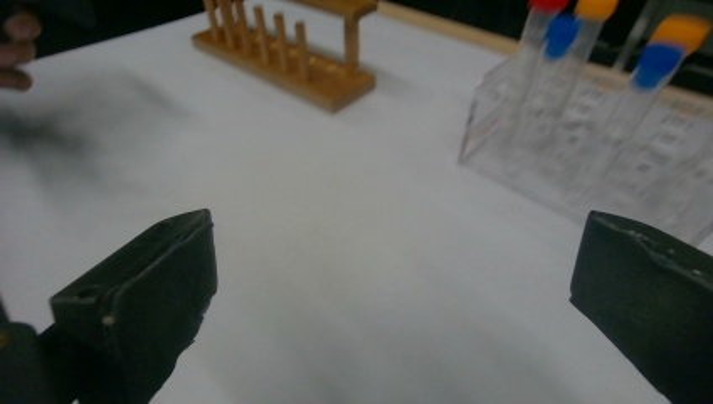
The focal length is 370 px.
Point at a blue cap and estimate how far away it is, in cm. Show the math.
Pixel: (661, 56)
Endpoints: (643, 51), (667, 75)
Apparent size = sqrt((667 - 643)^2 + (75 - 51)^2) = 34 px
Actual size ≈ 1.8 cm
Distance from the camera = focal length * actual size / apparent size = 370 * 1.8 / 34 = 19.6 cm
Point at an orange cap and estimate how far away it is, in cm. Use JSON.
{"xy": [681, 29], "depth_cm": 18.8}
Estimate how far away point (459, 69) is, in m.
0.41
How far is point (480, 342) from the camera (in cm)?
19.6
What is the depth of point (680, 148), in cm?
20.0
